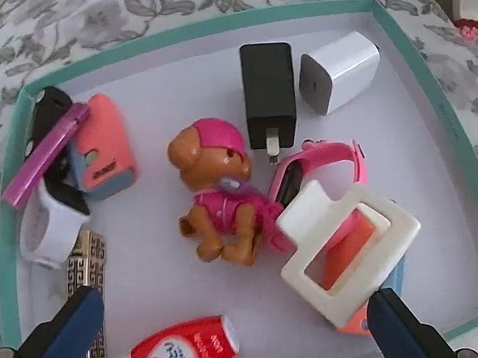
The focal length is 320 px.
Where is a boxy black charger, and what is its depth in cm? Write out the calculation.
Pixel: (269, 89)
Endpoints: (245, 105), (295, 100)
Apparent span = √((295 − 245)² + (105 − 100)²) = 50 px
Real span ≈ 2.6 cm
Distance from the camera = focal length × real span / apparent span = 320 × 2.6 / 50 = 16.6 cm
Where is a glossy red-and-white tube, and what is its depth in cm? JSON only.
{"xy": [174, 354], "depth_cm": 13.7}
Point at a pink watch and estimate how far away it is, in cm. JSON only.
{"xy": [320, 162], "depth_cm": 16.8}
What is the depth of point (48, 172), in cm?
17.7
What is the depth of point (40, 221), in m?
0.18
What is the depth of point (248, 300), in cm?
16.2
